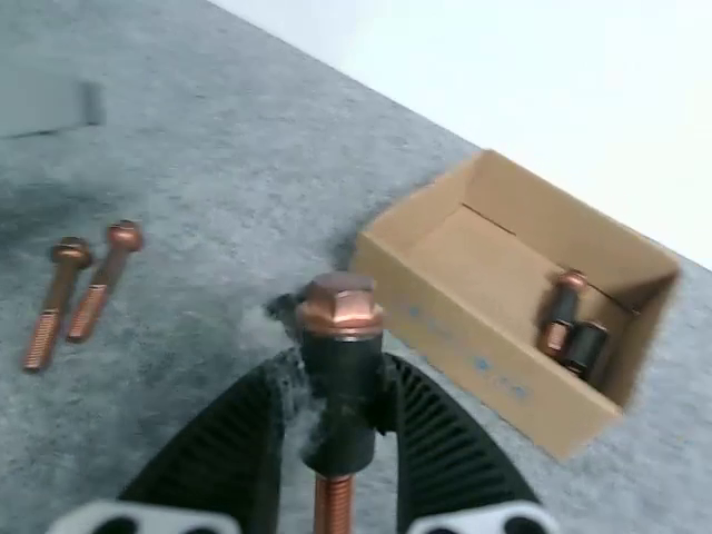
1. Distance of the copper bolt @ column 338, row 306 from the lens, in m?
It's 0.105 m away.
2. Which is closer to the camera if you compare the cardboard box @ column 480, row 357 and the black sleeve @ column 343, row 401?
The black sleeve, by the look of it.
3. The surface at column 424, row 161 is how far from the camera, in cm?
The surface at column 424, row 161 sits about 44.5 cm away.
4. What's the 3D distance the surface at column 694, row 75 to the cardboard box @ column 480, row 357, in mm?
Roughly 289 mm.
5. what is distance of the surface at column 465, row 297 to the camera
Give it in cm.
The camera is 32.7 cm from the surface at column 465, row 297.
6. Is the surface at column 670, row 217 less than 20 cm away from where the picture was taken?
Nope
